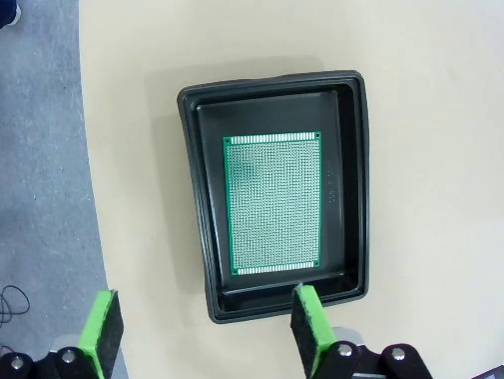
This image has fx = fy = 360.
> Depth estimate for the thin green board seen at (271, 169), please.
28.4 cm
> How wide is the thin green board seen at (271, 169) where the fingers would close on it?
7.8 cm
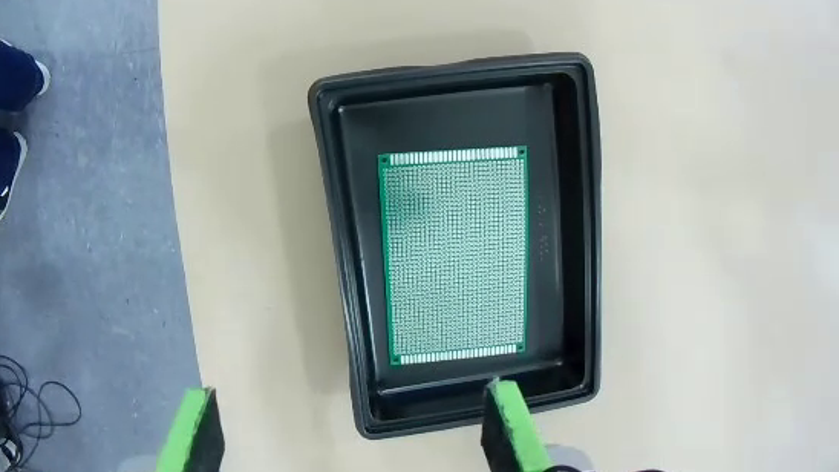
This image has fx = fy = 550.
> Depth estimate for the thin green board seen at (455, 206), please.
28.6 cm
